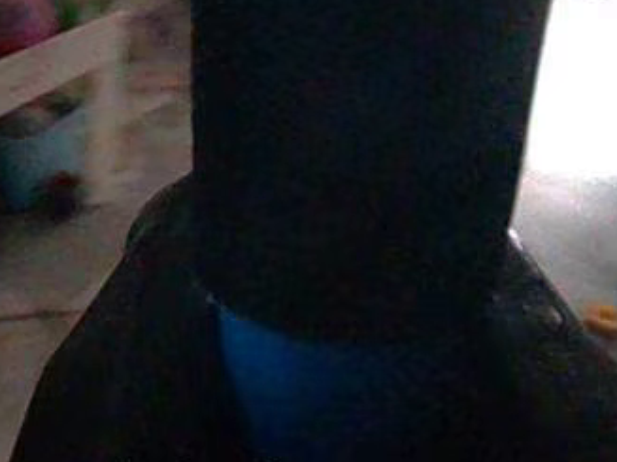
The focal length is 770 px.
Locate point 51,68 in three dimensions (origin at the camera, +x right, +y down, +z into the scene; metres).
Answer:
(-0.401, -0.253, 1.152)

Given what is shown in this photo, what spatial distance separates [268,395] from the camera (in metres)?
0.064

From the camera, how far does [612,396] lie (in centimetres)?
6.6

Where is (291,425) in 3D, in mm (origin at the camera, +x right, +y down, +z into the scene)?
(-2, 16, 66)

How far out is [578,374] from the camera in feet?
0.218

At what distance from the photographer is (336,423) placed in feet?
0.215

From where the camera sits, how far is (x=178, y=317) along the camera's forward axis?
6.4 cm

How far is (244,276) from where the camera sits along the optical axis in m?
0.061

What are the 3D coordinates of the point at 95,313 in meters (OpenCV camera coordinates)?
(-0.018, 0.007, 0.064)

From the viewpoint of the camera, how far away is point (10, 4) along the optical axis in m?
1.031

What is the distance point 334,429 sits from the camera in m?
0.066

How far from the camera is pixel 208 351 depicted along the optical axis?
64mm
